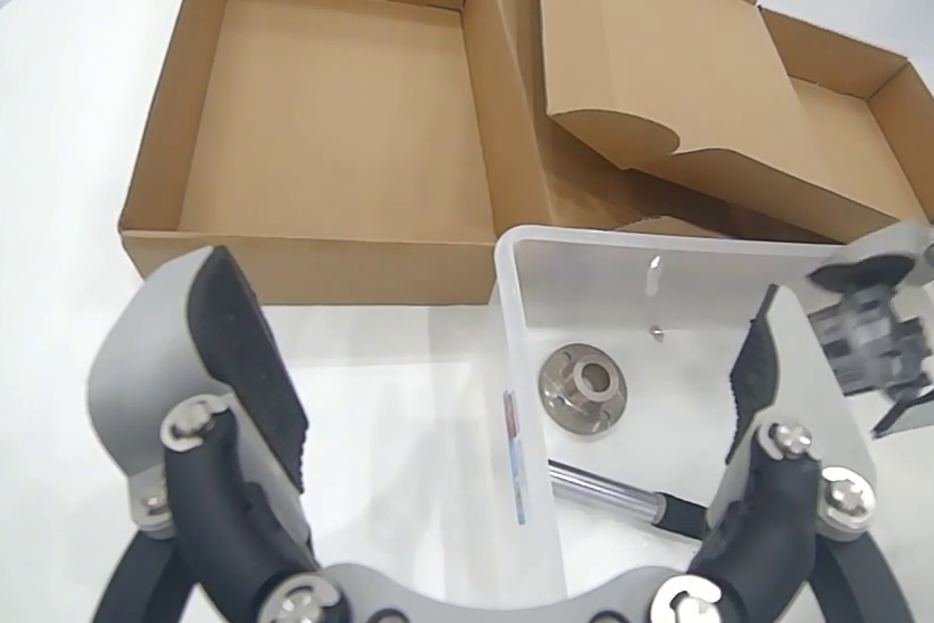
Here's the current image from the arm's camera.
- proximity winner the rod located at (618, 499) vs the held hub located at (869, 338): held hub
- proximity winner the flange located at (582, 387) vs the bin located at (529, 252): bin
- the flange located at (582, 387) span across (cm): 6
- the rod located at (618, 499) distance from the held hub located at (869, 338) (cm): 15
